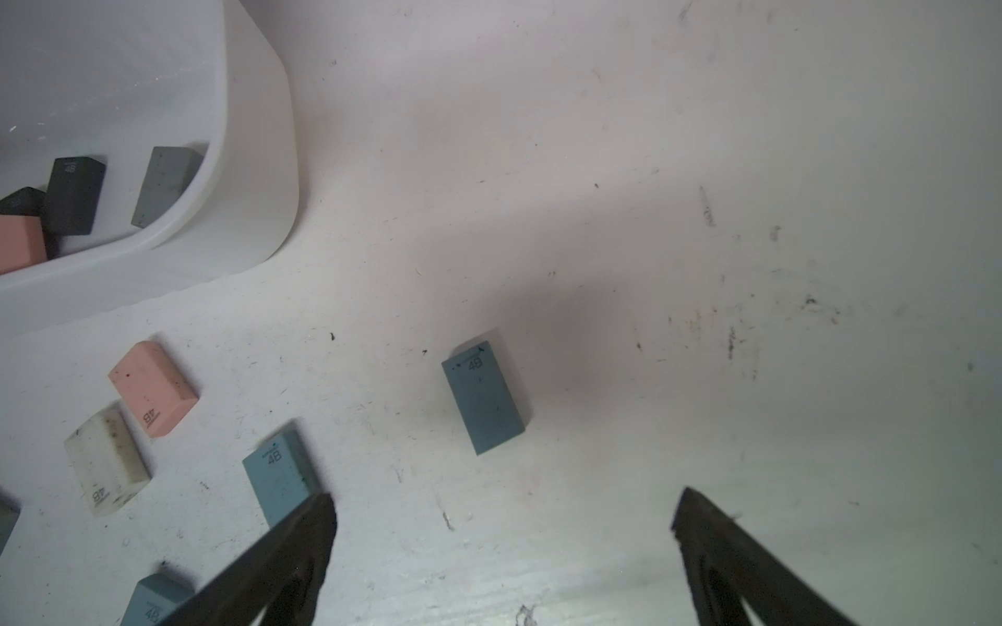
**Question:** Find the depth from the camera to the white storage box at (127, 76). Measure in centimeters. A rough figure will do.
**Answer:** 22

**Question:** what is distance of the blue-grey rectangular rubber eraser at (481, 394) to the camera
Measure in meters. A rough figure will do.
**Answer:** 0.17

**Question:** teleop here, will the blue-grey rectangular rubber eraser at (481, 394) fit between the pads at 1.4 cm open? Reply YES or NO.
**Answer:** NO

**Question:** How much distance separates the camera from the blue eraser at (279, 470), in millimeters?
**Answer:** 171

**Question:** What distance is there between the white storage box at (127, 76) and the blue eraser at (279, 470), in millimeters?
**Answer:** 254

